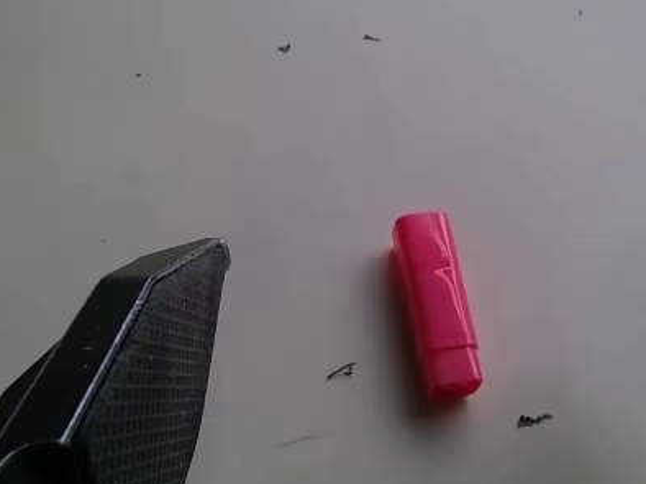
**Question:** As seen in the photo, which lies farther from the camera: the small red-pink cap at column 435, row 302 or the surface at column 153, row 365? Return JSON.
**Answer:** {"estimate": "small red-pink cap at column 435, row 302"}

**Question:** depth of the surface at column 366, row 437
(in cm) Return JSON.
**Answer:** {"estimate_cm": 10.7}

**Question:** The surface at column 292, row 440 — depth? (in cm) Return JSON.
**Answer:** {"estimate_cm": 10.7}

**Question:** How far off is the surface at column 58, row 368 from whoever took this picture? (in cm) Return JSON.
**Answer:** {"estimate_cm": 6.4}

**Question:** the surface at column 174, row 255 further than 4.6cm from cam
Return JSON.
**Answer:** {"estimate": true}

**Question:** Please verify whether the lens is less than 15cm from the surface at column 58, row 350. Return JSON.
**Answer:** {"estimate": true}

